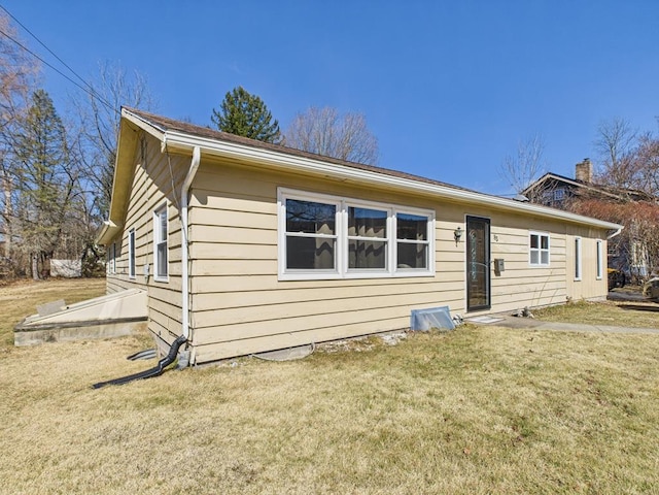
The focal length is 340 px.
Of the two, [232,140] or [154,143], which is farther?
[154,143]

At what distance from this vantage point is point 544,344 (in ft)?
16.1

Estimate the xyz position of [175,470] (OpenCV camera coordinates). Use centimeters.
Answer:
(-93, 134, 206)

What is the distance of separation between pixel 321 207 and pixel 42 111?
26019mm

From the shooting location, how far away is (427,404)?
9.73 ft

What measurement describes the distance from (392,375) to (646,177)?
21.4 m

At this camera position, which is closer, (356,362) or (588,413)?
(588,413)

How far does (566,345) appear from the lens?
15.9 feet

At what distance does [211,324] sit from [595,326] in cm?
666

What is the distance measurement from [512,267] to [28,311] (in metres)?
12.4

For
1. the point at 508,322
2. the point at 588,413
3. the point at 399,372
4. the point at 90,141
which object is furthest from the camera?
the point at 90,141

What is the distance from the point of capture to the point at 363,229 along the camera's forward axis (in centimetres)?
543

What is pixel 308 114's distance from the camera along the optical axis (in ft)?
73.4

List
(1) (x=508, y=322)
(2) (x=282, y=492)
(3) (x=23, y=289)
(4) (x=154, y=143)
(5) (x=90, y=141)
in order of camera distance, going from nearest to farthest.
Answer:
(2) (x=282, y=492)
(4) (x=154, y=143)
(1) (x=508, y=322)
(3) (x=23, y=289)
(5) (x=90, y=141)

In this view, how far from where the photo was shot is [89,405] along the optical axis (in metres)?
3.00

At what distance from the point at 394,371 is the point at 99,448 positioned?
9.03ft

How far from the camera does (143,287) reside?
252 inches

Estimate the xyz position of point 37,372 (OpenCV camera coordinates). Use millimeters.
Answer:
(-3396, 1455, 3984)

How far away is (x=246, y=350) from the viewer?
13.6 feet

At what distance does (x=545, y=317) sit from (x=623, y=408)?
17.3 ft

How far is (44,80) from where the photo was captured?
1655cm

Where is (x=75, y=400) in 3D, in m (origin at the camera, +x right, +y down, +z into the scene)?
(-2.32, 1.40, 3.13)
